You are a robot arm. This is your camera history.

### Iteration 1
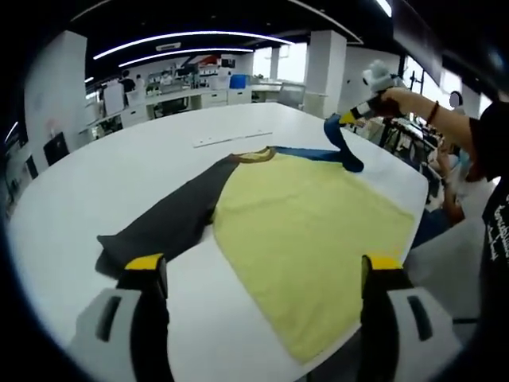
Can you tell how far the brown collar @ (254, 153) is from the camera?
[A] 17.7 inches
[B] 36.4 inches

A

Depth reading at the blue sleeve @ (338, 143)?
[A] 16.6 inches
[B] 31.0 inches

A

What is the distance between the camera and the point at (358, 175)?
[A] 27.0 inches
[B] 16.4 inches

B

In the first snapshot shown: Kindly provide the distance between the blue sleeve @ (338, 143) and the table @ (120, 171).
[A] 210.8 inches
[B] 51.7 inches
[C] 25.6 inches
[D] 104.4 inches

C

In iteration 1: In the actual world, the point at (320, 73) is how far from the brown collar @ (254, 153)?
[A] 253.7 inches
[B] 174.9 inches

B


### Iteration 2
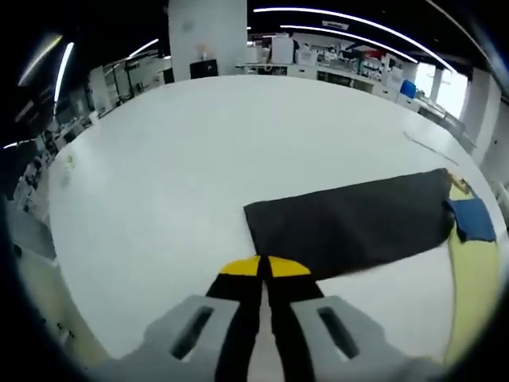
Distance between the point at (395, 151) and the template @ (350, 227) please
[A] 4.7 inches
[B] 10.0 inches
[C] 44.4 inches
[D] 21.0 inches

B


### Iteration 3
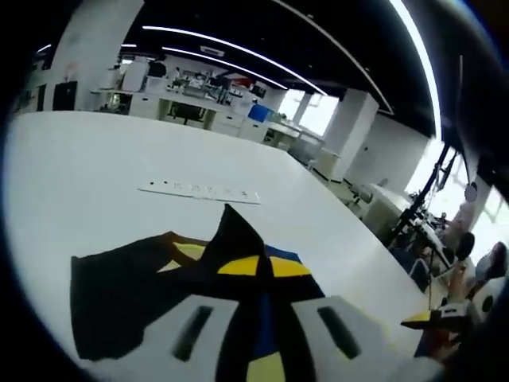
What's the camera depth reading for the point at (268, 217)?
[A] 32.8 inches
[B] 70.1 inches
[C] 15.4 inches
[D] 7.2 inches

C

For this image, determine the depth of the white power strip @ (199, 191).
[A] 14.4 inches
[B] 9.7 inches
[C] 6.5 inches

A

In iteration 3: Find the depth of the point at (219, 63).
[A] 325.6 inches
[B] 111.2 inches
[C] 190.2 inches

C

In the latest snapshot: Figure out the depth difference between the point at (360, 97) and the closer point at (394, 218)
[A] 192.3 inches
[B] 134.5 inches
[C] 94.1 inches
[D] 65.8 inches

D

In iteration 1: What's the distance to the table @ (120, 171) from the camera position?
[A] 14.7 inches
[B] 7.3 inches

A

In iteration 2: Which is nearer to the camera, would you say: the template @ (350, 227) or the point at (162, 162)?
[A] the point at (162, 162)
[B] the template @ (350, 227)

B

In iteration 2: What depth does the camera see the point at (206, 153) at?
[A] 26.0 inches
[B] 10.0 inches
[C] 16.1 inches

B

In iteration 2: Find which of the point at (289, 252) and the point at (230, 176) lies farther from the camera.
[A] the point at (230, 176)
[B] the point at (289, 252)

A

